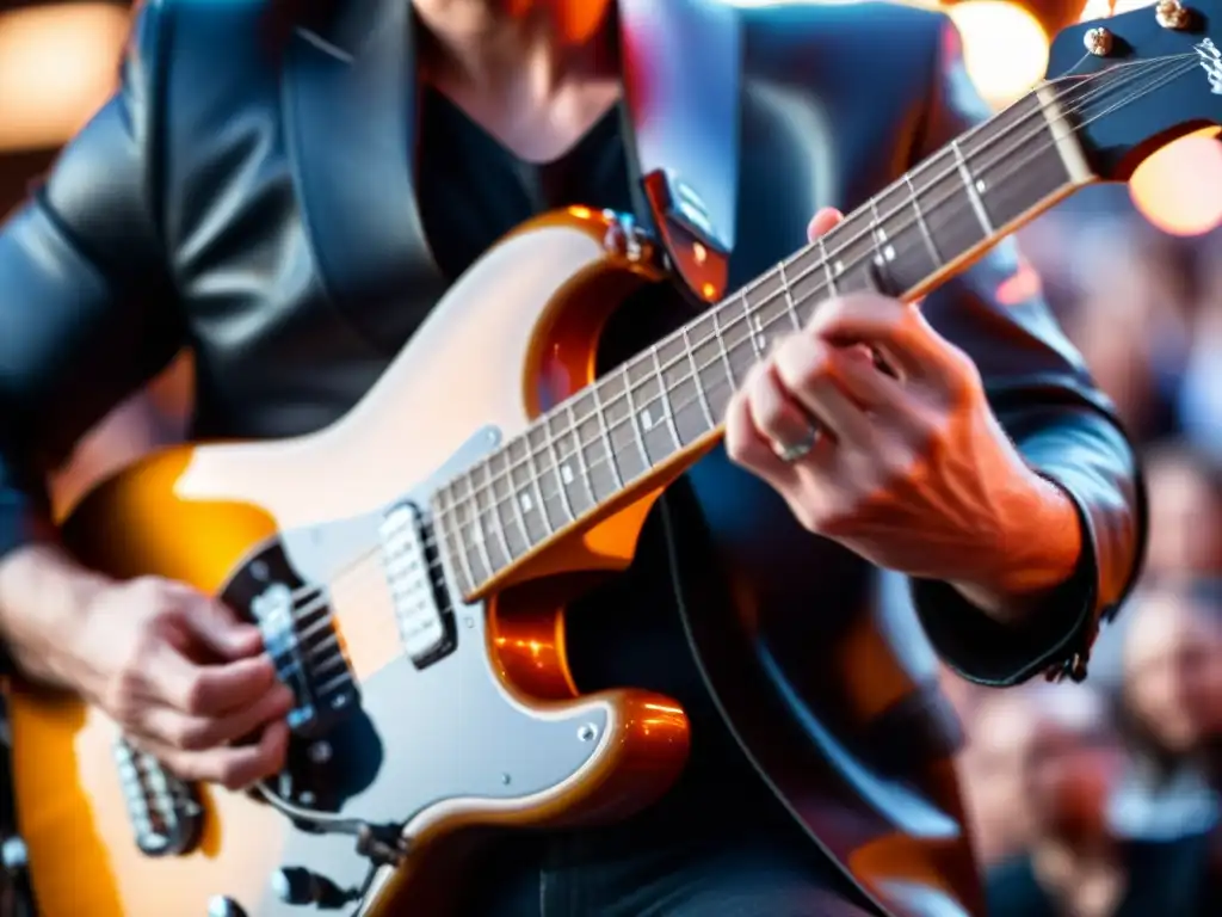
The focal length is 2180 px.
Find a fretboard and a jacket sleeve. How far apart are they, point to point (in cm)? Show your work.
Fretboard: at (741, 338), depth ≈ 107.9 cm
Jacket sleeve: at (1040, 431), depth ≈ 122.7 cm
Offset across the image ≈ 18.3 cm
Depth offset = 122.7 - 107.9 = 14.8 cm
Distance = √(offset across the image² + depth offset²) = √(18.3² + 14.8²) = 23.5 cm
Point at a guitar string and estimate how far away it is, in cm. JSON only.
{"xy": [1081, 103], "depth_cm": 98.6}
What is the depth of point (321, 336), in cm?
135.4
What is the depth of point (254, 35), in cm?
141.4
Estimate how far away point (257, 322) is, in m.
1.379
